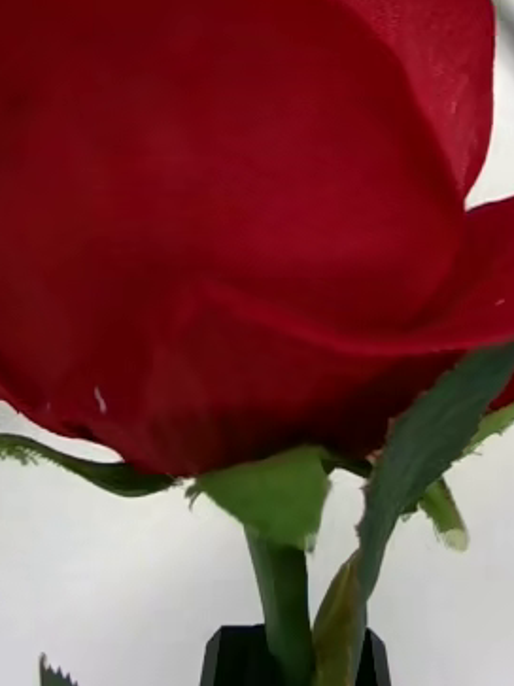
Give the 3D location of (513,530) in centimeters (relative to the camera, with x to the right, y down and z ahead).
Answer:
(14.5, 10.5, 42.1)

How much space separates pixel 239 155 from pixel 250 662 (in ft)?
0.204

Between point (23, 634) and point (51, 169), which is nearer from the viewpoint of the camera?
point (51, 169)

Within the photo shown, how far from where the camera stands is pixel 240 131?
7.7 cm

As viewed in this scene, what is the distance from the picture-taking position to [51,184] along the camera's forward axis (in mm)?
81

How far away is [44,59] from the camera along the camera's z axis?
7.6 centimetres

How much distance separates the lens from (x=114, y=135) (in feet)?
0.252

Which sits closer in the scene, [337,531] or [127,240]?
[127,240]

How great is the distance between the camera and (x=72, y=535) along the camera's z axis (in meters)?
0.300

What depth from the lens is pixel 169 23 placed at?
0.073 metres

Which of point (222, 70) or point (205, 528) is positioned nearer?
point (222, 70)

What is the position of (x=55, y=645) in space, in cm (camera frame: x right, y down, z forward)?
(-7.3, 10.9, 28.3)

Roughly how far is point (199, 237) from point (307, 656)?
0.174ft

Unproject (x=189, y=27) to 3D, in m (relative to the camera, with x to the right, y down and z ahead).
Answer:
(-0.007, -0.032, 0.073)

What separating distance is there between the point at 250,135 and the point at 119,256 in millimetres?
20

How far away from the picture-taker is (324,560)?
1.147 ft

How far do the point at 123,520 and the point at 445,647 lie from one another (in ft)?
0.568

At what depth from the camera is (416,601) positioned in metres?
0.370

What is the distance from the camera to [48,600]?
0.287m

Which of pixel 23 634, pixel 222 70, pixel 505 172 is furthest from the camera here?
pixel 505 172

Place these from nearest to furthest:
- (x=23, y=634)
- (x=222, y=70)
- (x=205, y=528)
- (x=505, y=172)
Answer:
(x=222, y=70) < (x=23, y=634) < (x=205, y=528) < (x=505, y=172)

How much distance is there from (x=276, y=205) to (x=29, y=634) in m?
0.247
